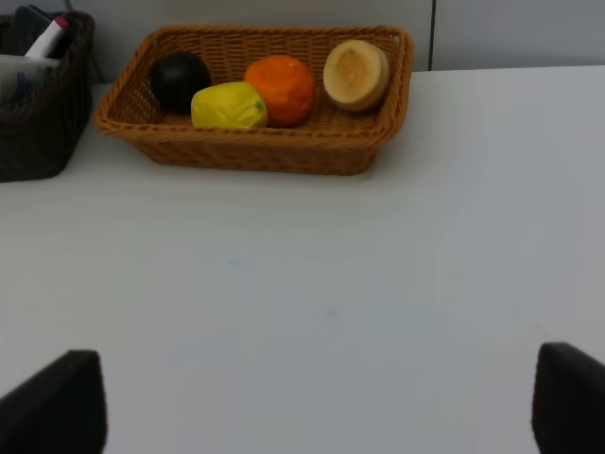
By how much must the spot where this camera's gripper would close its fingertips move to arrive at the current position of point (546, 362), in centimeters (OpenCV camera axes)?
(4.4, -0.5, -0.5)

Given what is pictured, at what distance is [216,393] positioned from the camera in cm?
41.2

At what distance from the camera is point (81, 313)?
476 mm

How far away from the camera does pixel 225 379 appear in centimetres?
41.9

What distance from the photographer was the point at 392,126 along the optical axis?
0.51 meters

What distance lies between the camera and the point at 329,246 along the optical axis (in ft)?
1.63

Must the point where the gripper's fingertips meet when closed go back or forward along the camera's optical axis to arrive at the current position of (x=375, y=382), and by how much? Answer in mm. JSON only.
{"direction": "forward", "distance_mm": 285}

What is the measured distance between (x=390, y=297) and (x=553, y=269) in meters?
0.13

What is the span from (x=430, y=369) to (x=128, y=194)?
340mm

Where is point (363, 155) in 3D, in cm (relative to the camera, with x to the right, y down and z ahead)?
(5.8, -7.0, 52.4)

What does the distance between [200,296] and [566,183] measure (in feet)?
1.11

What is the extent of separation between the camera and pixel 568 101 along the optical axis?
59.9 centimetres

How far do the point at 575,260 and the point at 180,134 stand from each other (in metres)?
0.35

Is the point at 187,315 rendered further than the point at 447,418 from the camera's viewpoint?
Yes

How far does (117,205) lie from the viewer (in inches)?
22.12

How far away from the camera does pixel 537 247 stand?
47.2 centimetres

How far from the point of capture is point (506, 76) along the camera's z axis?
0.64m

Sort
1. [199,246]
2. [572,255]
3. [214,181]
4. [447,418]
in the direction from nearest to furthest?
[447,418]
[572,255]
[199,246]
[214,181]

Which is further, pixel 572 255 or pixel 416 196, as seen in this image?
pixel 416 196

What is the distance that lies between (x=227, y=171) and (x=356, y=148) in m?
0.15

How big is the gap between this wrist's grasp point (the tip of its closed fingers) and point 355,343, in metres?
0.32

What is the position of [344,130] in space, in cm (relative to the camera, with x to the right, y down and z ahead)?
(4.6, -10.7, 60.0)

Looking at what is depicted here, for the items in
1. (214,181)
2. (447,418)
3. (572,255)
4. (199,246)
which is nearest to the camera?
(447,418)

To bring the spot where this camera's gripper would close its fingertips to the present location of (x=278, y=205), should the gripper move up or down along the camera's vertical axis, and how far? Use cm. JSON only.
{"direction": "up", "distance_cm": 5.5}

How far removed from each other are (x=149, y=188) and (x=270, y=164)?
0.413 ft

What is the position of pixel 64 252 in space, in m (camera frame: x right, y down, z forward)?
(-0.216, 0.019, 0.526)

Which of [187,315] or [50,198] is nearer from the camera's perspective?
[187,315]
